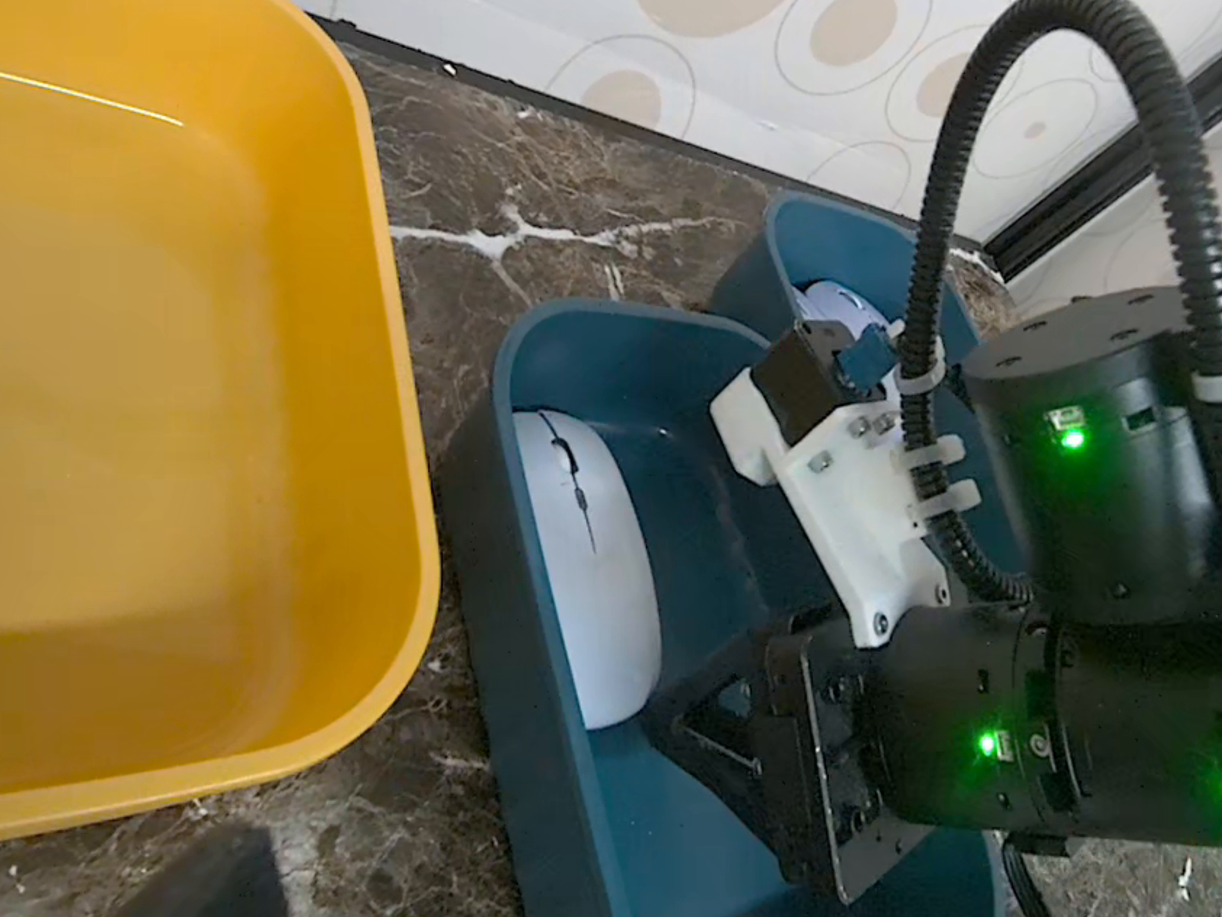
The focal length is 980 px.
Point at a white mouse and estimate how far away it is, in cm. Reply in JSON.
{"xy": [588, 530], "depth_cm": 34.8}
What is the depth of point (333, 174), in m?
0.326
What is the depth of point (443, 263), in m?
0.407
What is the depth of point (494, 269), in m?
0.426
